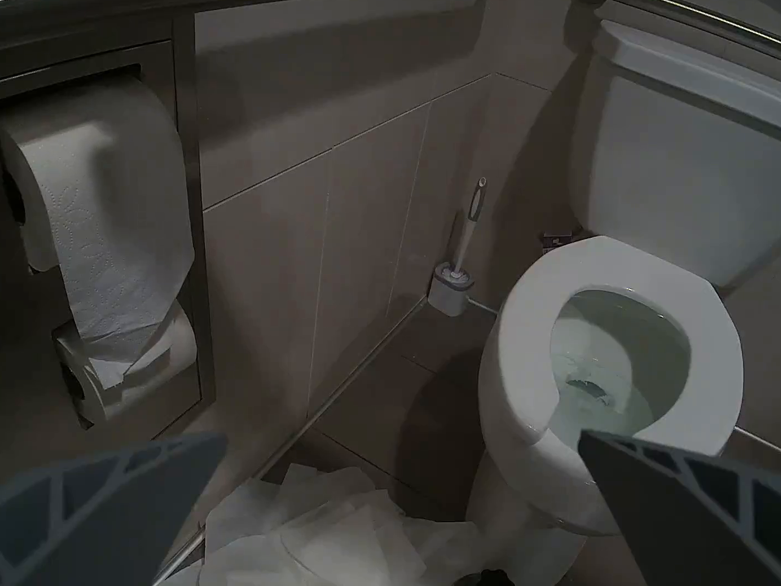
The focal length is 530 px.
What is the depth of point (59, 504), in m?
0.07
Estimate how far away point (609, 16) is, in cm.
95.8
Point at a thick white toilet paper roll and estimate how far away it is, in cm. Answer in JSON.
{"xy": [91, 153], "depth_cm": 35.5}
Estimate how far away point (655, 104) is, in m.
0.83
